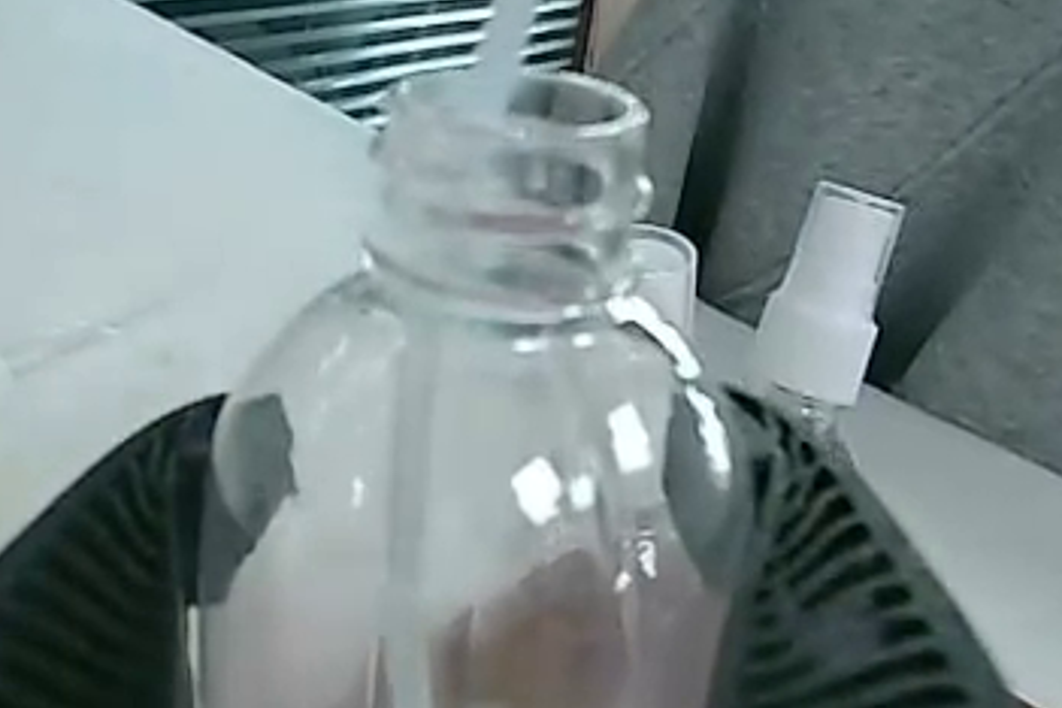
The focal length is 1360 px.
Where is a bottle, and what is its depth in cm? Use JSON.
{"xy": [479, 515], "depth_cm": 10.4}
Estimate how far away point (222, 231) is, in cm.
51.8
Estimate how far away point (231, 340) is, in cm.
45.0
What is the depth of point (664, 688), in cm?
10.9
